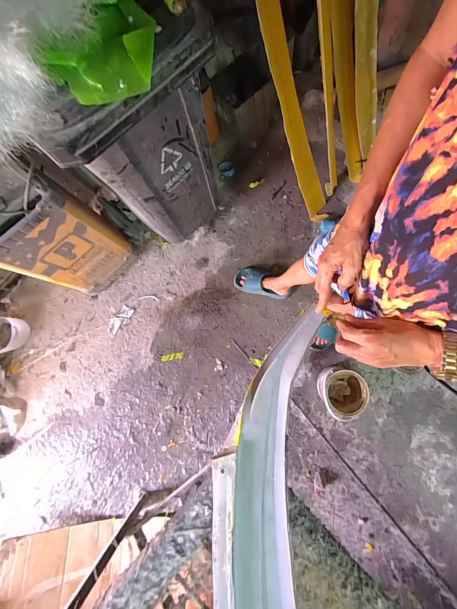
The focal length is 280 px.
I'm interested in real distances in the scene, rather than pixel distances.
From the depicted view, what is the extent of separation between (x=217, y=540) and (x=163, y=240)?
1.185 metres

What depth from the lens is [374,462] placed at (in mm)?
1184

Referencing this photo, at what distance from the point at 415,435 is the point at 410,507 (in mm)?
259

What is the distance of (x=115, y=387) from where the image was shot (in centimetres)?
137.3

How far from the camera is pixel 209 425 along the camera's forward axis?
1.298 metres

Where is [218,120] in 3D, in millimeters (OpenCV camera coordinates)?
(-44, -963, 1343)

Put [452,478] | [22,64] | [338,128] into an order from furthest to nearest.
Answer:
1. [338,128]
2. [452,478]
3. [22,64]

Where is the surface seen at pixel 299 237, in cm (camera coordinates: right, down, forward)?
(36.3, -34.8, 132.2)

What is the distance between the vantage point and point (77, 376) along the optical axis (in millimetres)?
1405

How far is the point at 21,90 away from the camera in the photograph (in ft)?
1.598

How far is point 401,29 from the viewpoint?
3.664 feet

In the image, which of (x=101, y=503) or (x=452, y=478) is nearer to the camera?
(x=452, y=478)

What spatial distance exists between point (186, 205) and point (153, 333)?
602mm

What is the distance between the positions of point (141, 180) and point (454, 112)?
31.50 inches

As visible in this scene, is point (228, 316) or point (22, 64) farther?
point (228, 316)

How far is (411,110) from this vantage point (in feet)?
0.968

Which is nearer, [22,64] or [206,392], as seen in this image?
[22,64]

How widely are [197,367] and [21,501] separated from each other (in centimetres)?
86.6

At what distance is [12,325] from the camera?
1408 millimetres

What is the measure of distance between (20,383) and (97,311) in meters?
0.436

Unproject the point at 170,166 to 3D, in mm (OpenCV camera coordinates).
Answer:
(-178, -450, 868)

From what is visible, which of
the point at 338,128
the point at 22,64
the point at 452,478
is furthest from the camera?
the point at 338,128

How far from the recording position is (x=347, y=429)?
1212 mm
